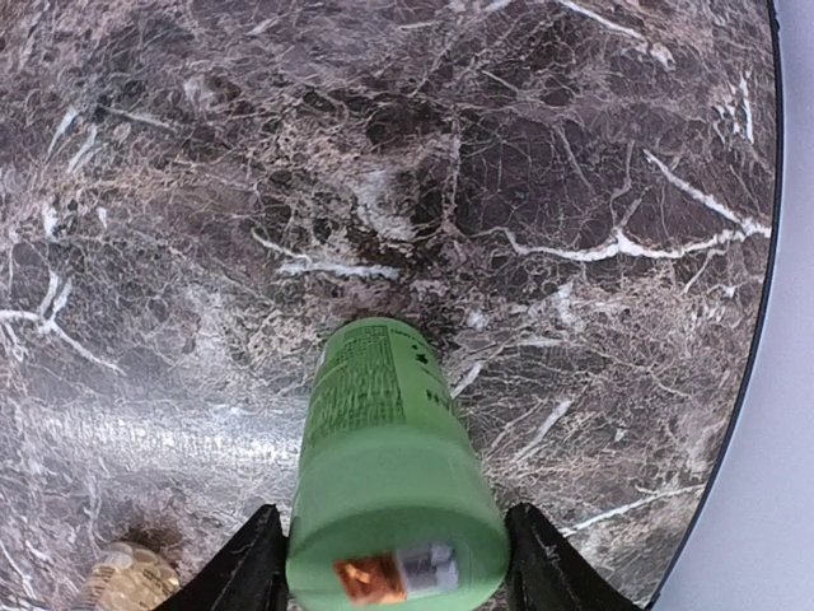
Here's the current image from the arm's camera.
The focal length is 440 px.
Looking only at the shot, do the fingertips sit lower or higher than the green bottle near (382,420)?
The fingertips are lower in the shot.
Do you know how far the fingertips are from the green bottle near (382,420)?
Straight-line range from the fingertips to the green bottle near (382,420): 26 millimetres.
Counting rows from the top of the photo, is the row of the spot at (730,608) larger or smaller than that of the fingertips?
The row number is larger for the spot at (730,608).
